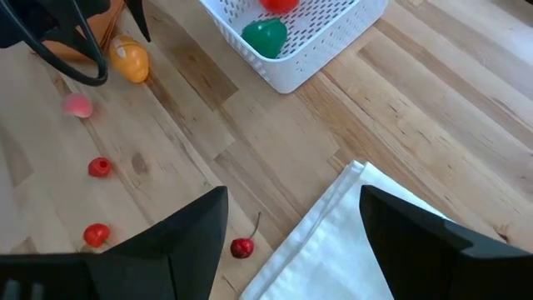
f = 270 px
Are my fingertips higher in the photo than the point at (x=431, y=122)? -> no
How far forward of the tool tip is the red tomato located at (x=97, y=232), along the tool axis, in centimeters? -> about 14.8 centimeters
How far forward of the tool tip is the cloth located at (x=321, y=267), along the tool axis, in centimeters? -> about 10.6 centimeters
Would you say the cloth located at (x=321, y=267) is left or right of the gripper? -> right
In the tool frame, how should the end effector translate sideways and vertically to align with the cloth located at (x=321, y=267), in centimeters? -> right 3.6 centimeters and down 13.8 centimeters
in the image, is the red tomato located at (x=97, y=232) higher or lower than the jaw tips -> lower
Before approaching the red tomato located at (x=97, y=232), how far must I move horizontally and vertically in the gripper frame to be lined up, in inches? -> left 8.0 inches and down 5.2 inches
